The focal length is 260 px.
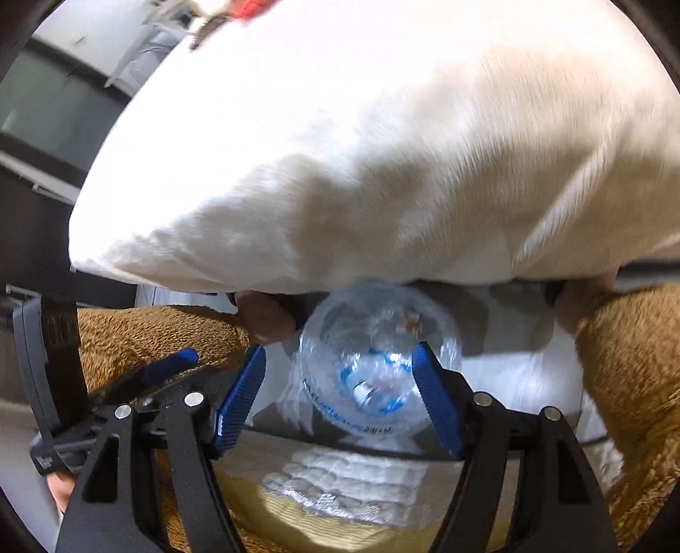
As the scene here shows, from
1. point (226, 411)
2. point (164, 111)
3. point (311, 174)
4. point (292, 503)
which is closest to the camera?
point (226, 411)

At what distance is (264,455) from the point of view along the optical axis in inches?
13.26

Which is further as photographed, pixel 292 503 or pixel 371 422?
pixel 371 422

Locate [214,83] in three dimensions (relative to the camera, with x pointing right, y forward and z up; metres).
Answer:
(-0.081, 0.122, 0.128)

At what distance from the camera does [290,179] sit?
10.7 cm

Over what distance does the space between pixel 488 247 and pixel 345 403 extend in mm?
391

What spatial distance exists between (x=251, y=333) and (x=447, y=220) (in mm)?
420

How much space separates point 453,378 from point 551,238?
0.089 metres

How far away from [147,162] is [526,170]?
0.249m

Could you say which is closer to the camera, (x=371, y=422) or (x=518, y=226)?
(x=518, y=226)

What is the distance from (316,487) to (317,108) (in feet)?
1.287

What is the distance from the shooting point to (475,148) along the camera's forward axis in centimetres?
7.6

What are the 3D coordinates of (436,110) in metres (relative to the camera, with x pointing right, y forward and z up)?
(0.034, 0.074, 0.058)

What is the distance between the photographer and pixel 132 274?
250 mm

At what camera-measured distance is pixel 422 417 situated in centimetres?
31.4

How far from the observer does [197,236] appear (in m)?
0.157

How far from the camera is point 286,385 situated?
58.7 centimetres

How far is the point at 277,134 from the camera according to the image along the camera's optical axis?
9.9 centimetres

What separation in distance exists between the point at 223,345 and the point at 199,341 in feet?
0.140

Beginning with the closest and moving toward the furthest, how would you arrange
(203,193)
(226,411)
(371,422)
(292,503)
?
(226,411) → (203,193) → (292,503) → (371,422)

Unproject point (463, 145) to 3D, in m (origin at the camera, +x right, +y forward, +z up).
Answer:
(0.044, 0.077, 0.046)

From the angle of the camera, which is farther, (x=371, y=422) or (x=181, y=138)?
(x=371, y=422)

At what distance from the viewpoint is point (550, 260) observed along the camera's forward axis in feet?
0.399
